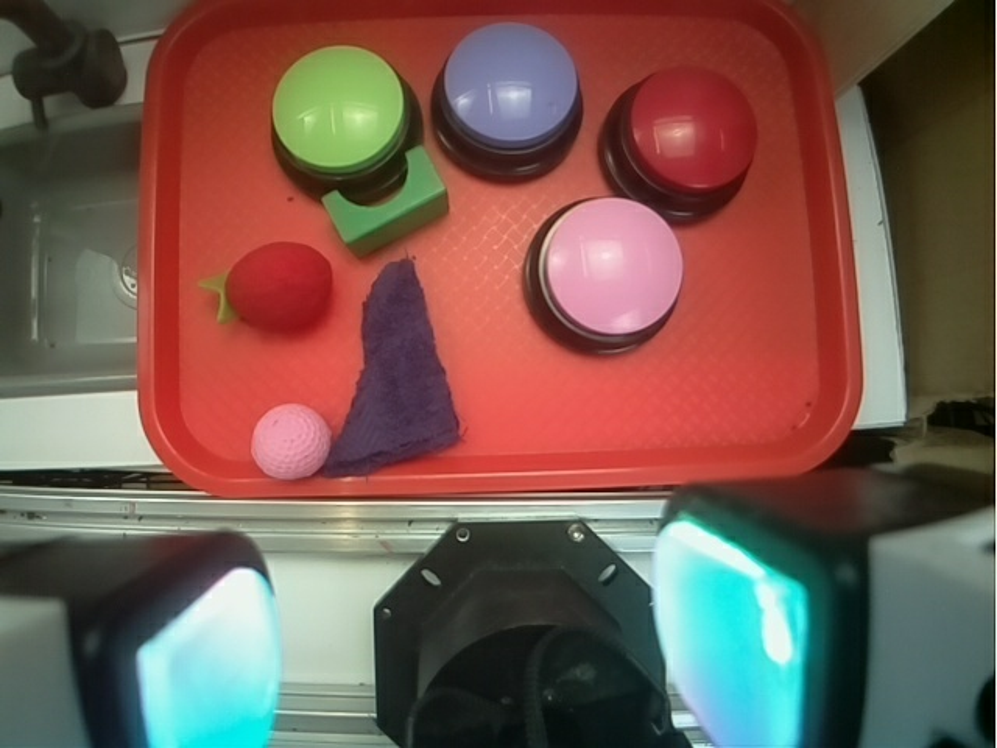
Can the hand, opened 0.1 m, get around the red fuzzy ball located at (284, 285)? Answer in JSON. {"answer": true}
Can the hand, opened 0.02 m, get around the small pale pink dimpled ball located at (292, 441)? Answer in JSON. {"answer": false}
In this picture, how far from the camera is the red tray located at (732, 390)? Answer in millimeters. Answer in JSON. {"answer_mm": 290}
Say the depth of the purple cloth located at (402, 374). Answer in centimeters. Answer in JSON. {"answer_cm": 27.9}
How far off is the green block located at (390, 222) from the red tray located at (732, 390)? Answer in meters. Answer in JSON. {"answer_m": 0.213}
